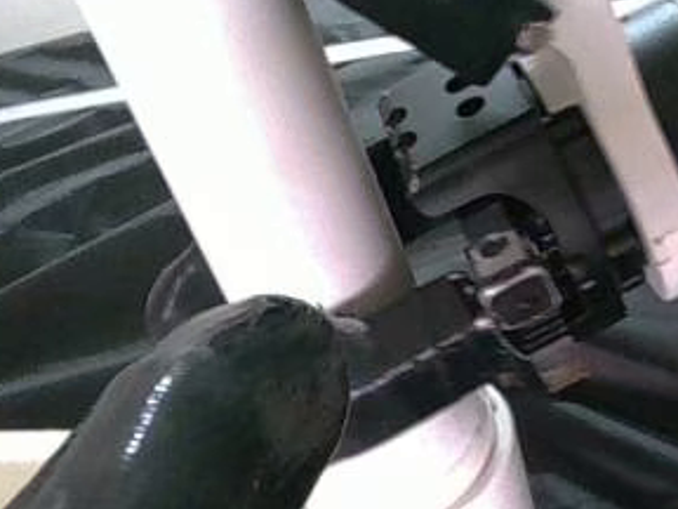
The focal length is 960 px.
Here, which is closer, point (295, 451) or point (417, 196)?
point (295, 451)

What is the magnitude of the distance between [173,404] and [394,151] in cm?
12.2

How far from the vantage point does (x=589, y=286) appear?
17.6 centimetres

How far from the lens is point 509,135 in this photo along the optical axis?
0.169 m

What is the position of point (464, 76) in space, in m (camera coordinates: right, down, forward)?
(0.022, -0.030, 0.163)

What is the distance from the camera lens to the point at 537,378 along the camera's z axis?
0.188 m

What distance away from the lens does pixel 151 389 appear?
78 millimetres

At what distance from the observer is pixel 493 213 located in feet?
0.568

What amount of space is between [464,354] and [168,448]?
4.29 inches

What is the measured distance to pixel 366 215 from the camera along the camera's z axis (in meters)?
0.181

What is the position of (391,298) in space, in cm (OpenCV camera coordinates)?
(1.1, 0.9, 18.6)

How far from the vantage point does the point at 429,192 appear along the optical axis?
17.4 cm

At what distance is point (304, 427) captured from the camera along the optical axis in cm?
9.1

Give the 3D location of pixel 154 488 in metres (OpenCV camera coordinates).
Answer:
(-0.013, 0.016, 0.069)

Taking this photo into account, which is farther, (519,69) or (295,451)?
(519,69)

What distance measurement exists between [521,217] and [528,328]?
0.020 metres

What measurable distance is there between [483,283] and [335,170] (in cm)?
3.4

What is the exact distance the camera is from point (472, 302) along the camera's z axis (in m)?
0.175
